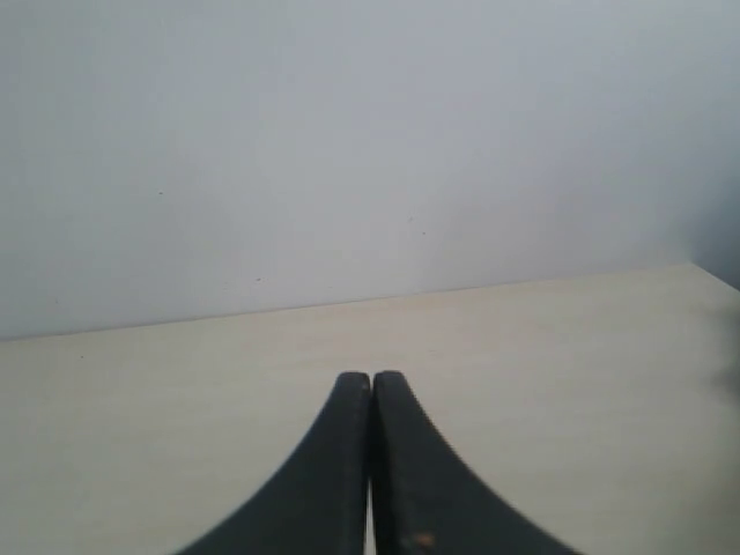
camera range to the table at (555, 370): 54.2 cm.
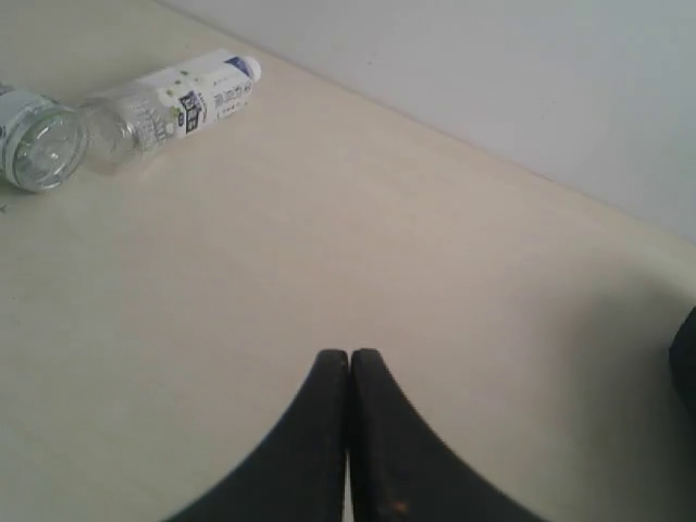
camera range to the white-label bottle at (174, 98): 45.6 cm.
